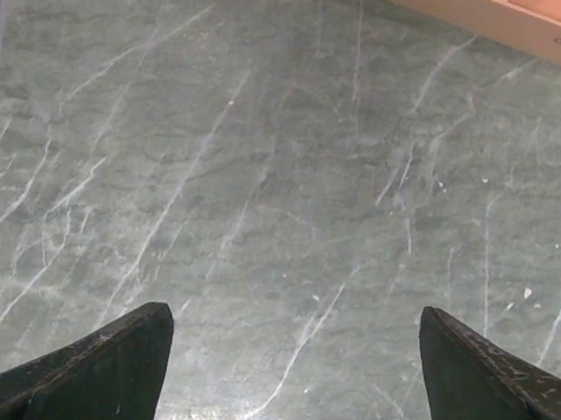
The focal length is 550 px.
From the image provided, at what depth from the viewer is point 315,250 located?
308 mm

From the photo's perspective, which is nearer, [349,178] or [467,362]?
[467,362]

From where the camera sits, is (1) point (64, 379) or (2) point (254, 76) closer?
(1) point (64, 379)

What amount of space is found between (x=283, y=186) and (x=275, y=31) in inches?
3.39

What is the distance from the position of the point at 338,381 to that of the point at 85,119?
0.666 ft

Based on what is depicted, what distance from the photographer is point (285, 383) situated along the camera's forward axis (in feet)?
1.004

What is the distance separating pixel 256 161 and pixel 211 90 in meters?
0.046

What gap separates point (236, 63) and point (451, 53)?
12.3 centimetres

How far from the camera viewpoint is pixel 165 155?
30.7 cm

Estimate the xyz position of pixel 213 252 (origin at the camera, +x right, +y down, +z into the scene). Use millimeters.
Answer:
(-37, 24, 306)

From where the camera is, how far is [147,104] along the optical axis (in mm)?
307

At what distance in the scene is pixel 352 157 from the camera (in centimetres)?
31.0

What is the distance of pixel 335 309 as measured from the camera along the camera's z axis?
0.308 m

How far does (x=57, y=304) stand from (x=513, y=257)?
0.262 m

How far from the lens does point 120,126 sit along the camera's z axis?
0.306 m

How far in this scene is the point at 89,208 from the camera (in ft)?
0.999

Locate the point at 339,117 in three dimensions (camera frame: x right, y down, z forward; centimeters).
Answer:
(3.4, -5.2, 31.0)

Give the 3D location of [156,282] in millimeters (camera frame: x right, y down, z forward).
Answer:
(-69, 40, 305)

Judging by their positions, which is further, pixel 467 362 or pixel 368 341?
pixel 368 341

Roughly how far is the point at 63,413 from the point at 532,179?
0.973 ft

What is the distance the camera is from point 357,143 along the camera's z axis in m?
0.310
